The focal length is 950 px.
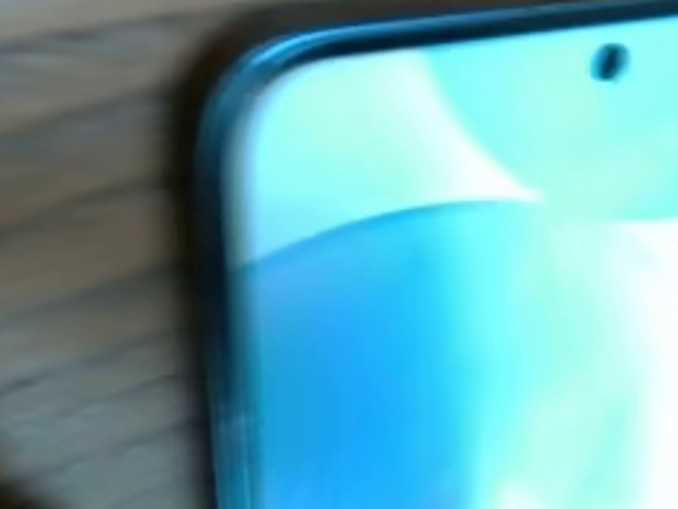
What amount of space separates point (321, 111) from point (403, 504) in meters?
0.046

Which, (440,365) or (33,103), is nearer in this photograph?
(33,103)

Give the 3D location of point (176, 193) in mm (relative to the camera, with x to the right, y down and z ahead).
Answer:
(-14, -5, 83)

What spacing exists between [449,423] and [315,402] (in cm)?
1.7

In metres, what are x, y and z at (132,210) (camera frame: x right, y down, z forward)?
(-0.018, -0.004, 0.082)

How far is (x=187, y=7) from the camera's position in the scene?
7.7 cm

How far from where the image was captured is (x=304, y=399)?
8.9 centimetres

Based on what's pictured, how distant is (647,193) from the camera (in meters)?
0.098

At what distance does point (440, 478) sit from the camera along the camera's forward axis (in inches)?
4.03

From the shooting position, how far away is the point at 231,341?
84 mm

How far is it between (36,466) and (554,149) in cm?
5.7

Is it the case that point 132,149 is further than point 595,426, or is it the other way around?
point 595,426

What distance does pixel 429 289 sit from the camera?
0.297 ft

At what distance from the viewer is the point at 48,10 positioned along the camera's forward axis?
0.072 meters

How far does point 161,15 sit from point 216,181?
0.53 inches

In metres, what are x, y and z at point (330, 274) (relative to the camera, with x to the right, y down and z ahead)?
(-0.001, 0.002, 0.085)

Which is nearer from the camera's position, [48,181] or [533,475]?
[48,181]

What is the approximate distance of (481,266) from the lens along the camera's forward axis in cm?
9.2

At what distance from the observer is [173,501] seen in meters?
0.097

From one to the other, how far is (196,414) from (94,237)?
0.022m
